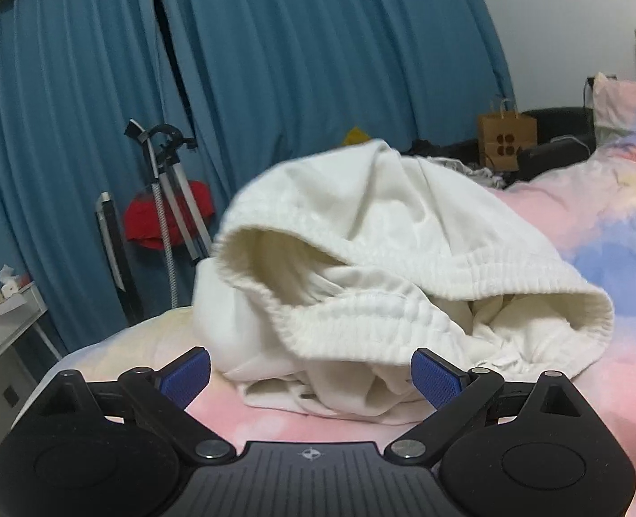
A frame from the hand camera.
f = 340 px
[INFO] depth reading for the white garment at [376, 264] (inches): 8
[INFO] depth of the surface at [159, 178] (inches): 46
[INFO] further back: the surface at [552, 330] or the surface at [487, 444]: surface at [552, 330]
